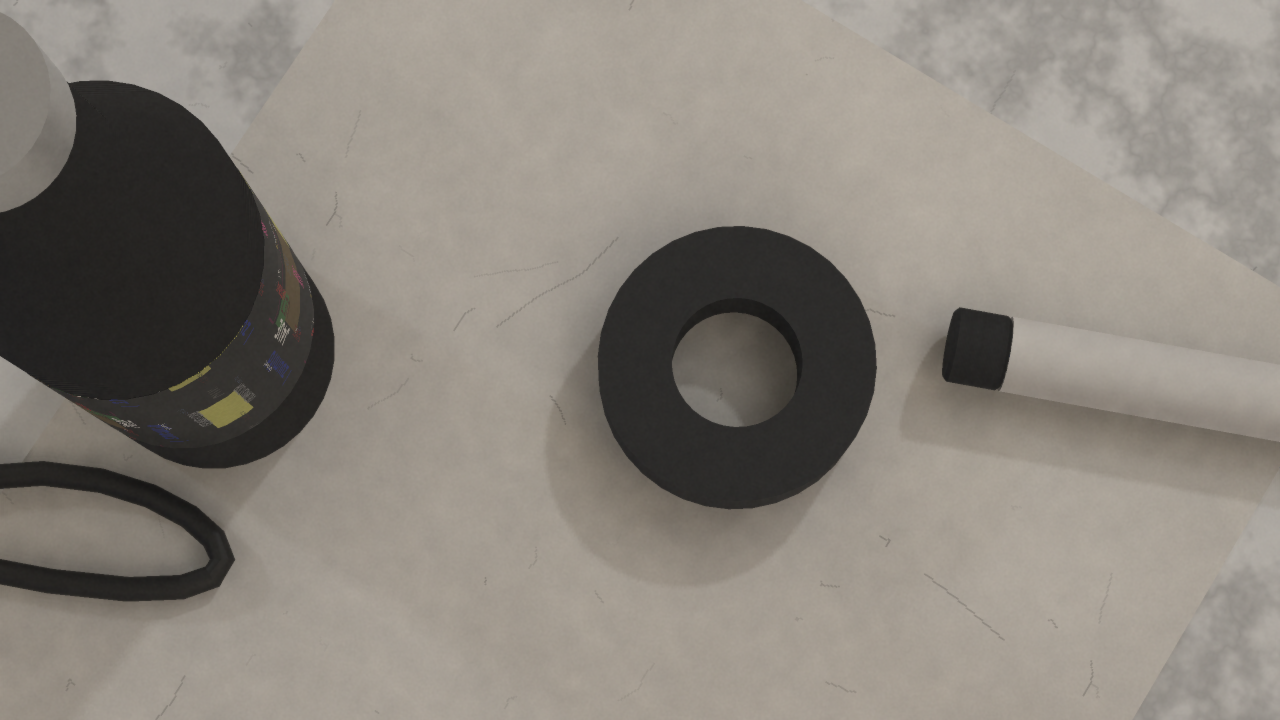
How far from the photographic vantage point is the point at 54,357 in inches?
17.29

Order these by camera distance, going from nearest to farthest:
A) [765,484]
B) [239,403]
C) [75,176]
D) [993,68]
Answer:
[75,176], [239,403], [765,484], [993,68]

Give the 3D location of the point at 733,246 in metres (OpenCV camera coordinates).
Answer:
(0.023, -0.028, 0.573)

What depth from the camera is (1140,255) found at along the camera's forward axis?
593 mm

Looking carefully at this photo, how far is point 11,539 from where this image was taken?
580 millimetres

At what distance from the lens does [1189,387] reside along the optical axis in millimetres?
568

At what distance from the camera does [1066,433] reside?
0.58 m

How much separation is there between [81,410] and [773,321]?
0.17 m

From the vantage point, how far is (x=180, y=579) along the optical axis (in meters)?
0.57

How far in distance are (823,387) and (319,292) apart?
0.422ft

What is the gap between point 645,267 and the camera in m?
0.57

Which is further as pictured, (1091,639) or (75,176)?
(1091,639)

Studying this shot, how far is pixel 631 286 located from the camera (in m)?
0.57

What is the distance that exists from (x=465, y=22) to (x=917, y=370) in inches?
5.79

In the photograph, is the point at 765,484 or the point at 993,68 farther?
the point at 993,68

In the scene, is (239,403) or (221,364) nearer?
(221,364)

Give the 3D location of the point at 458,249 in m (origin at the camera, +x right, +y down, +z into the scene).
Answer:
(-0.046, -0.028, 0.592)

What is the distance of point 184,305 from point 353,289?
0.15 m

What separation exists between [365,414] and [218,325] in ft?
0.43

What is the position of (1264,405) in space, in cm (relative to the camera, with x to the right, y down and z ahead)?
(15.2, 1.1, 56.8)

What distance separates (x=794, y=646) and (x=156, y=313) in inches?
8.14

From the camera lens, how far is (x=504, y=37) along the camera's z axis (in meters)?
0.60

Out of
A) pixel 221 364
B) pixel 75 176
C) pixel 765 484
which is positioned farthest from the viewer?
pixel 765 484
